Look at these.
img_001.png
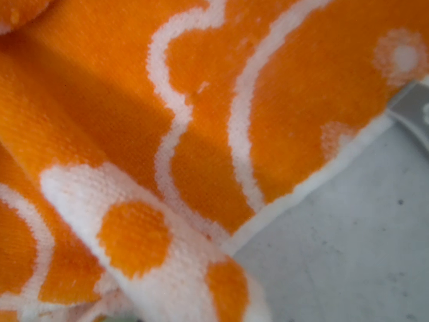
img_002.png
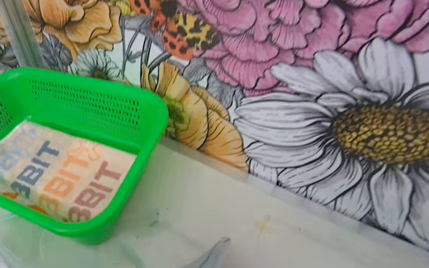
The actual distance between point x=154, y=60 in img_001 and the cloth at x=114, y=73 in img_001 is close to 1.5 centimetres.
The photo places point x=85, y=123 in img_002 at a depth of 63.0 centimetres.
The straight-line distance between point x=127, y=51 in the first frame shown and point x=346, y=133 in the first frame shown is 8.3 centimetres.
